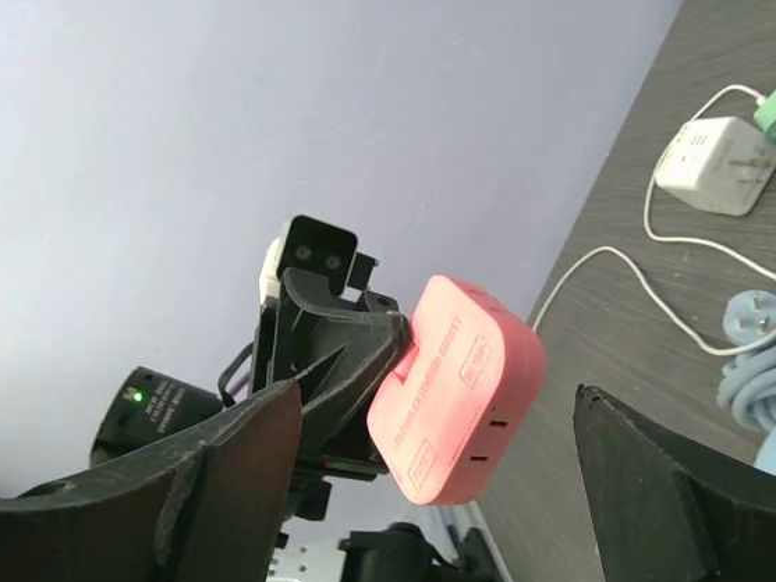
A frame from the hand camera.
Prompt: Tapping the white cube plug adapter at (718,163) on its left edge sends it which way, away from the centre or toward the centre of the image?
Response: away from the centre

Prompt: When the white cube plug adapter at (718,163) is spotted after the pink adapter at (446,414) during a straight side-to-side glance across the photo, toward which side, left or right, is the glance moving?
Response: right

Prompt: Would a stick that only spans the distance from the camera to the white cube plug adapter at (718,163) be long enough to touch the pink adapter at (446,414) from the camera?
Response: yes

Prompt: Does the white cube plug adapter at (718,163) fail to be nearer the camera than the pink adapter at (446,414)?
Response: yes

